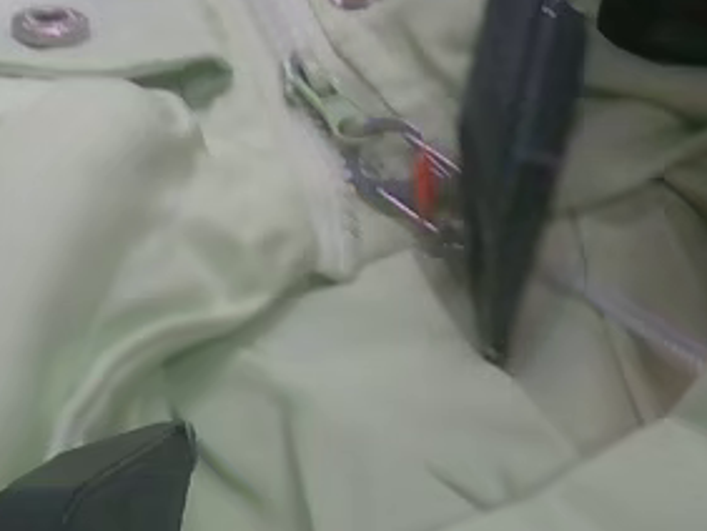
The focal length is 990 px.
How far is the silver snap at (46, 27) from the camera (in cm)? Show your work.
True size ≈ 1.3 cm
Edges: (11, 27), (89, 27)
Size in the image = 89 − 11 = 78 px
Depth = focal length × true size / size in the image = 990 × 1.3 / 78 = 16.5 cm
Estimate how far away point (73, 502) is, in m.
0.074
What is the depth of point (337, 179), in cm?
15.4
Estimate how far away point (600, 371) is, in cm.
14.6
